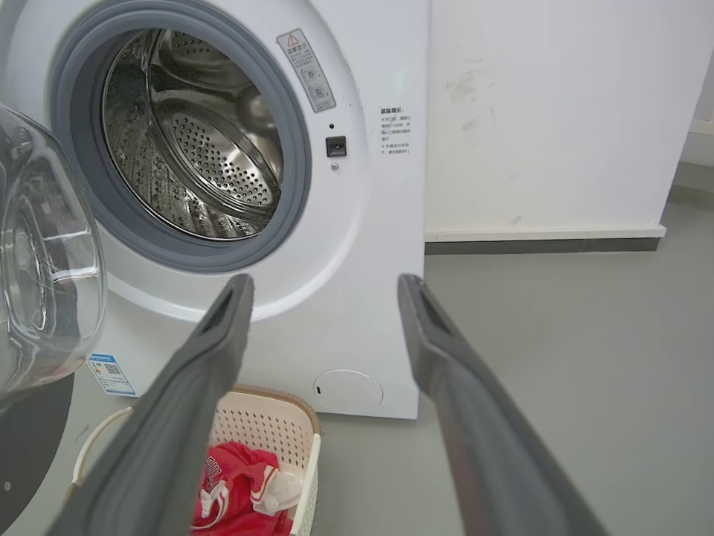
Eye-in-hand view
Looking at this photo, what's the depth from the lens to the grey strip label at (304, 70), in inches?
14.7 inches
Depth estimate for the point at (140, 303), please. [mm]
545 millimeters
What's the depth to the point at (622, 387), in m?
0.701 meters
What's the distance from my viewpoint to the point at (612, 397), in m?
0.686 meters
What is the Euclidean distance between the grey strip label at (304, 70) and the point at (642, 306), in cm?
91.3 centimeters
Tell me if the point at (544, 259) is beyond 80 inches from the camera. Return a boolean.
False
